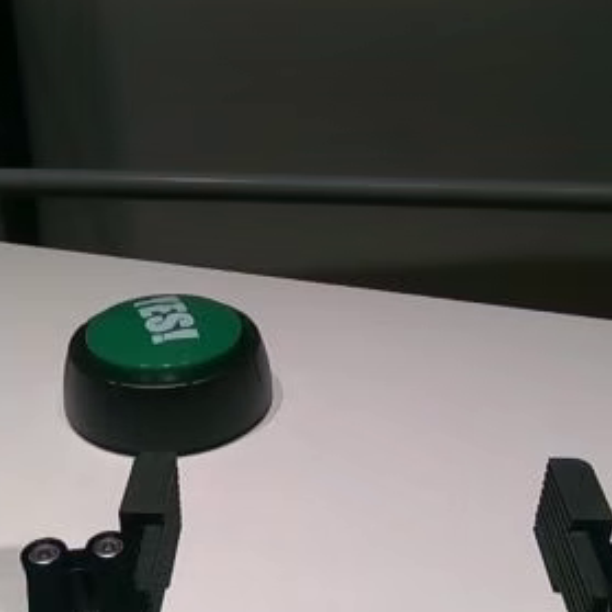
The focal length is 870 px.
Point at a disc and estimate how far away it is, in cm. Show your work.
Position in the image: (170, 371)
Opposite edges: (64, 375), (270, 375)
Size in pixels = 270 − 64 = 206 px
Physical size ≈ 8.1 cm
Distance from the camera = focal length × physical size ÷ size in pixels = 870 × 8.1 ÷ 206 = 34.2 cm
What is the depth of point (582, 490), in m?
0.159
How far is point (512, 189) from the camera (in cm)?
72.3
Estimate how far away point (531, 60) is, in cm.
78.2
